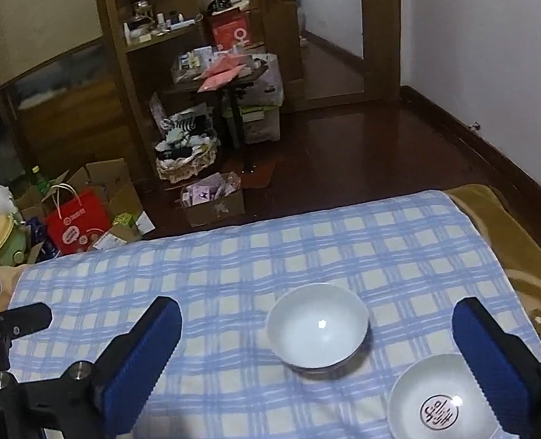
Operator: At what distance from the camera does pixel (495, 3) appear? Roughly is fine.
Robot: 91 cm
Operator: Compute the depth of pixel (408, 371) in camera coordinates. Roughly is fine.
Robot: 28 cm
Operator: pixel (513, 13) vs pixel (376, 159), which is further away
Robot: Pixel (376, 159)
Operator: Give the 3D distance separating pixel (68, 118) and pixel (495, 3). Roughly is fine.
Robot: 199 cm
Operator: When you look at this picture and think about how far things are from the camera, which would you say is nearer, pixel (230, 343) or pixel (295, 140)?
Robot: Pixel (230, 343)
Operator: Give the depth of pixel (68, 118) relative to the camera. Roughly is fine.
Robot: 131 cm
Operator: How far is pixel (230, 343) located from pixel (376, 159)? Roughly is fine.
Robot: 133 cm
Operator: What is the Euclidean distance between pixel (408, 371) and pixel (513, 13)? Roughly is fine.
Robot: 138 cm
